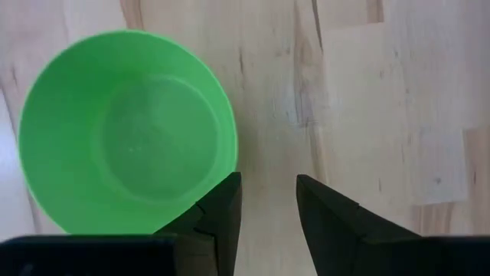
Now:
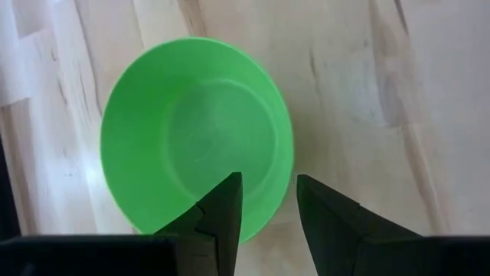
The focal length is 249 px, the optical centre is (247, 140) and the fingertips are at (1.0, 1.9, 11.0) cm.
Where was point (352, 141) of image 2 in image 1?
[269, 137]
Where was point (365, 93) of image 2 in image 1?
[283, 95]
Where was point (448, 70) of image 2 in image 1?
[348, 85]
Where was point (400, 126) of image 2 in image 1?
[308, 127]
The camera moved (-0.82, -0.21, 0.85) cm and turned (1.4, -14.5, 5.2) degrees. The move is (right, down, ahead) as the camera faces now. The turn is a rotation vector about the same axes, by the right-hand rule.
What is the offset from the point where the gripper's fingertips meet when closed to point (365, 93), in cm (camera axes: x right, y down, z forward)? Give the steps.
Match in image 1: (283, 95)
Lens distortion: small
Without the rotation = (283, 95) rotated by (-1.4, 14.5, -5.2) degrees = (346, 92)
Parallax in x = 346 − 365 = -19 px
Pixels from centre = 346 − 247 = 99 px
Depth = (focal length × move right − pixels from centre × move ahead) / parallax = (249 × (-0.82) − 99 × 0.85) / (-19) = (-204.18 − 84.15) / (-19) = -288.33 / (-19) = 15.2 cm
Right of the camera = (x − centre x) × depth / focal length = (365 − 247) × 15.2 / 249 = 7.2 cm
Down from the camera = (y − centre y) × depth / focal length = (93 − 140) × 15.2 / 249 = -2.9 cm
Offset = (right, down, depth) − fingertips = (7.2, -2.9, 15.2) − (1.0, 1.9, 11.0) = (6.2, -4.8, 4.2) cm
Would the fingertips close on that exact spot? no
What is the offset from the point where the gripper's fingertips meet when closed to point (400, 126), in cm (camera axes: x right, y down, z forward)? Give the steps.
Match in image 1: (308, 127)
Lens distortion: small
Without the rotation = (308, 127) rotated by (-1.4, 14.5, -5.2) degrees = (379, 123)
Parallax in x = 379 − 400 = -21 px
Pixels from centre = 379 − 247 = 132 px
Depth = (focal length × move right − pixels from centre × move ahead) / parallax = (249 × (-0.82) − 132 × 0.85) / (-21) = (-204.18 − 112.2) / (-21) = -316.38 / (-21) = 15.1 cm
Right of the camera = (x − centre x) × depth / focal length = (400 − 247) × 15.1 / 249 = 9.3 cm
Down from the camera = (y − centre y) × depth / focal length = (126 − 140) × 15.1 / 249 = -0.8 cm
Offset = (right, down, depth) − fingertips = (9.3, -0.8, 15.1) − (1.0, 1.9, 11.0) = (8.3, -2.7, 4.1) cm
Would the fingertips close on that exact spot? no
